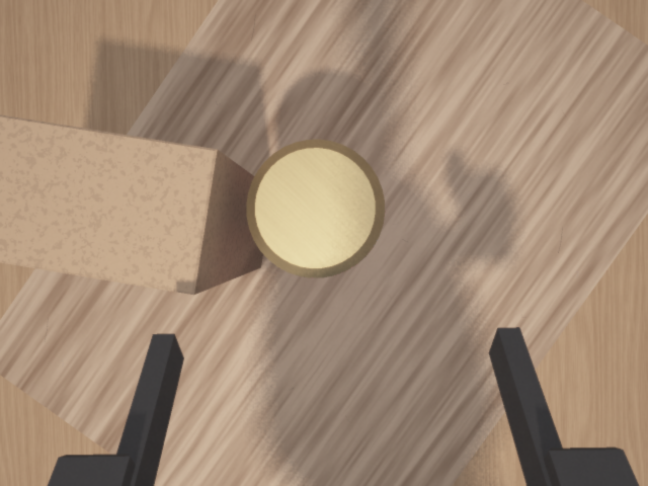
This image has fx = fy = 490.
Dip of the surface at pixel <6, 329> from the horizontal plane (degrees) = 0
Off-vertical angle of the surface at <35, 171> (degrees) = 90
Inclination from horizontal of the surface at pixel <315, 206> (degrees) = 0
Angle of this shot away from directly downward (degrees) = 2
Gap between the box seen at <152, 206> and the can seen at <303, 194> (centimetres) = 0.9
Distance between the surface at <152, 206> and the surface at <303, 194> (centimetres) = 5.4
